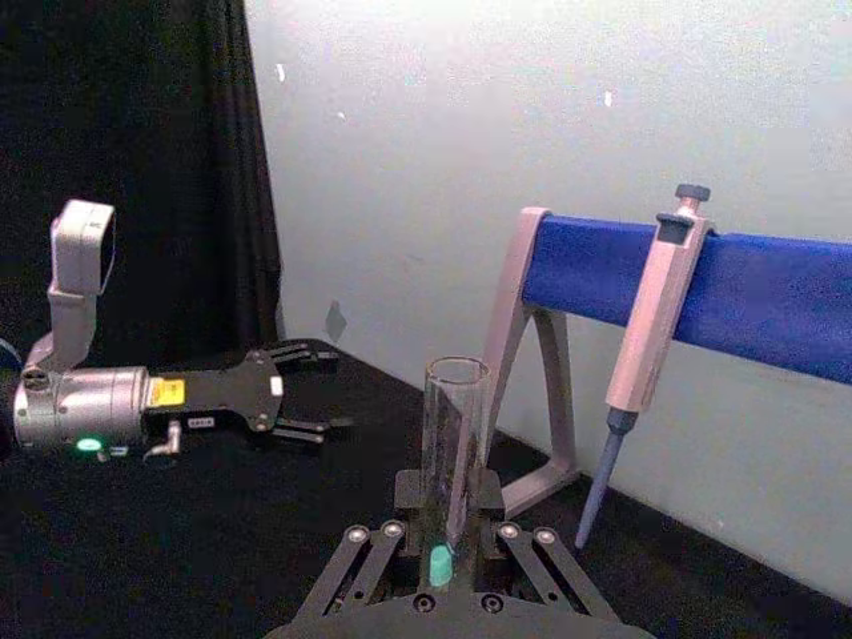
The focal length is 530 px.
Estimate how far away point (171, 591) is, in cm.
38.2
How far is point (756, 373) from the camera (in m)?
0.40
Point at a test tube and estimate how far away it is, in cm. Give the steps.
Position in the image: (457, 542)
Edge pixels: (422, 470), (479, 475)
Apparent span = sqrt((479 - 422)^2 + (475 - 470)^2) = 57 px
Physical span ≈ 1.5 cm
Depth = focal length * physical span / apparent span = 530 * 1.5 / 57 = 13.9 cm
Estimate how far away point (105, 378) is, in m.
0.37
